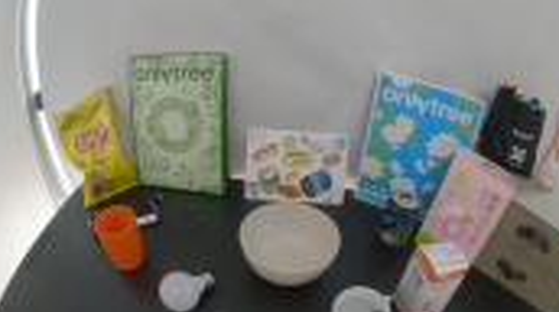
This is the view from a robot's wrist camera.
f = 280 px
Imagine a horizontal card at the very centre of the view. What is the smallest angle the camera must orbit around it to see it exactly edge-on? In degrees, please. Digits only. 30
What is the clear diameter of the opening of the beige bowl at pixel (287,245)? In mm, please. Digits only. 141
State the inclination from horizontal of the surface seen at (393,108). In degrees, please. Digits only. 89
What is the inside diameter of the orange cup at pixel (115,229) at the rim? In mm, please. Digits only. 67
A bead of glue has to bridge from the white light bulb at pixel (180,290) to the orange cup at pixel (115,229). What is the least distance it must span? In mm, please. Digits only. 85
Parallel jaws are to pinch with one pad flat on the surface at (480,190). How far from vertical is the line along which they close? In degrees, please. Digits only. 78
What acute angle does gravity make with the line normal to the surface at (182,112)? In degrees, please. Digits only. 82
